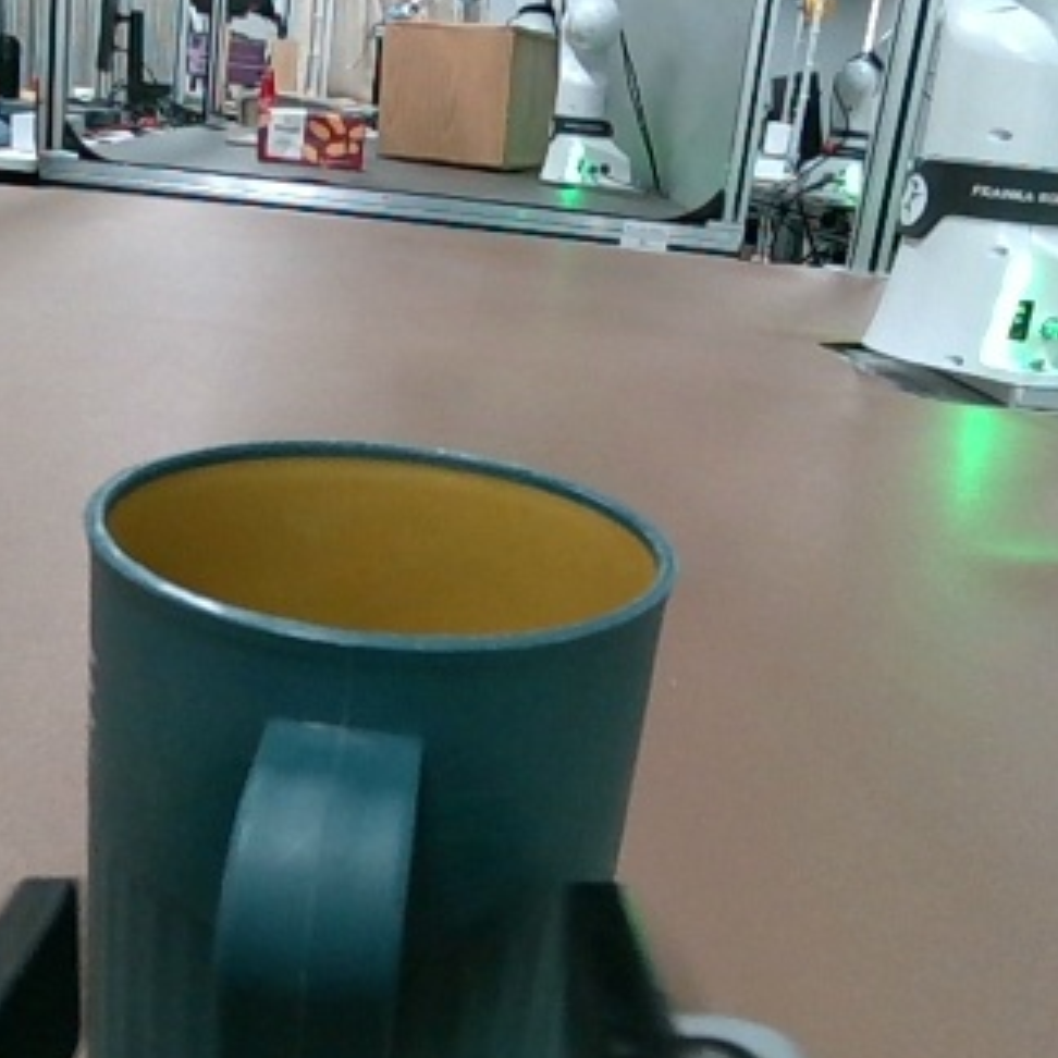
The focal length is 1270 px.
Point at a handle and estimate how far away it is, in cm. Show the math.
Pixel: (321, 824)
Edge pixels: (216, 969), (398, 986)
Size in pixels = sqrt((398 - 216)^2 + (986 - 969)^2) = 183 px
Actual size ≈ 1.8 cm
Depth = focal length * actual size / size in pixels = 1270 * 1.8 / 183 = 12.5 cm
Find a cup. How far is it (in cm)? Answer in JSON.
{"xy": [373, 654], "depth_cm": 13.3}
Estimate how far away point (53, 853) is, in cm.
24.9
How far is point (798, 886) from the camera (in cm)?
26.3
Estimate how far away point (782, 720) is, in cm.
34.1
